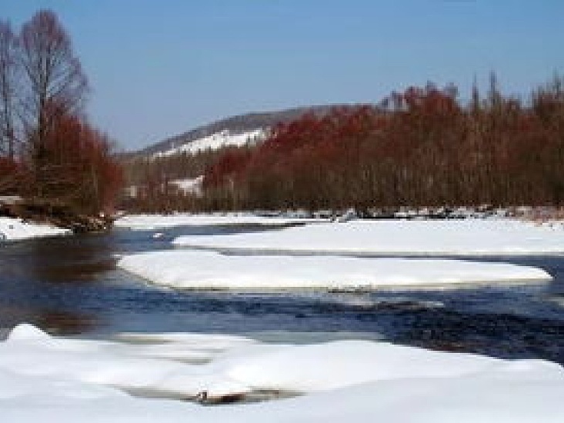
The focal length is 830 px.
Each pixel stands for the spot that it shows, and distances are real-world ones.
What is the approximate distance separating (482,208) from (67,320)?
60995 mm

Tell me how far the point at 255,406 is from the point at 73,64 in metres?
50.2

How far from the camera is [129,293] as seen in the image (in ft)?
67.8

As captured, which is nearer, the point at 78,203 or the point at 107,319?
the point at 107,319

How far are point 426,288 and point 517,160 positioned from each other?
57.7 metres

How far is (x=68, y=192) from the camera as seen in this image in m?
51.4

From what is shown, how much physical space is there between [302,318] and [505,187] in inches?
2474

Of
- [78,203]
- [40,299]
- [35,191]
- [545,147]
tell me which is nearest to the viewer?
[40,299]

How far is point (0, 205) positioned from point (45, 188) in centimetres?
392

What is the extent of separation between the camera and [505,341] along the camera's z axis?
1340 centimetres

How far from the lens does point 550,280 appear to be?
21.7m

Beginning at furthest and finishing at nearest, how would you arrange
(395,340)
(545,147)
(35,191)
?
1. (545,147)
2. (35,191)
3. (395,340)

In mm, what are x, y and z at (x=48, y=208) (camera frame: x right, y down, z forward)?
(-13123, -195, 46652)

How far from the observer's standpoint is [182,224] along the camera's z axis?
7496cm

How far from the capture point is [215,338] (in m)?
12.9

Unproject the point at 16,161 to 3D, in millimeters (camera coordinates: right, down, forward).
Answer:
(-17091, -3245, 53351)

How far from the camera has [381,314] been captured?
53.3 feet

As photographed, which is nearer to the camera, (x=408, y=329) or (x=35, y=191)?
(x=408, y=329)

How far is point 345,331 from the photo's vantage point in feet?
47.1

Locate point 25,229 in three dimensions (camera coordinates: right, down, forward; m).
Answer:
(-14.94, 1.05, 48.17)

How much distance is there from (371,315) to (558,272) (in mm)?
9557

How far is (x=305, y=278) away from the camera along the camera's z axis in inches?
857

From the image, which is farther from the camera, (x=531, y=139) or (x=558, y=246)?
(x=531, y=139)
